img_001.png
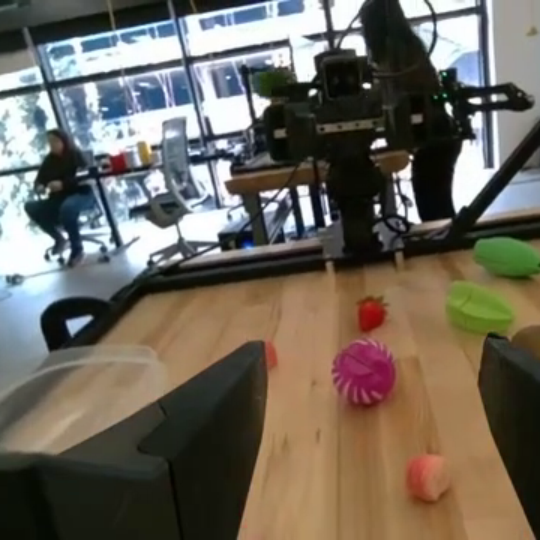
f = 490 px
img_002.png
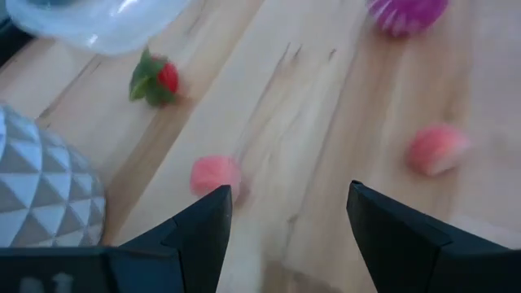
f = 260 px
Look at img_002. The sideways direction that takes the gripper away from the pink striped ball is left.
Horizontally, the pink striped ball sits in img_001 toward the right.
